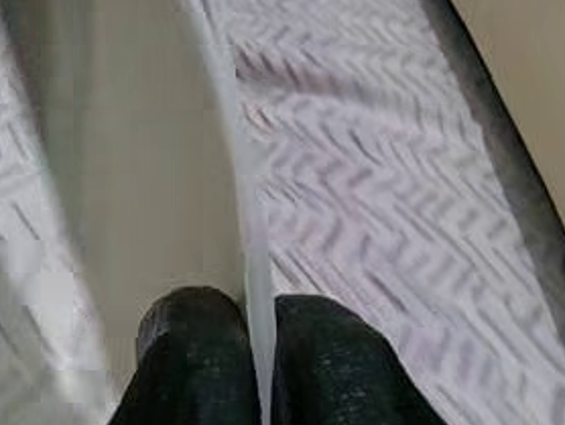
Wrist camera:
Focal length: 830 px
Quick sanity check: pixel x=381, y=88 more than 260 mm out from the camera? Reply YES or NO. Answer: YES
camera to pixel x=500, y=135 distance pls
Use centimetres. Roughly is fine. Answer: 61
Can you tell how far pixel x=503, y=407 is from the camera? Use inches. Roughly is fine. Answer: 16
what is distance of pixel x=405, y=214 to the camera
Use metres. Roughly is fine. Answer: 0.50
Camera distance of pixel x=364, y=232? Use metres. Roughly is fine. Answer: 0.48
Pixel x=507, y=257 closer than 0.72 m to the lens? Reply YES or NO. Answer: YES
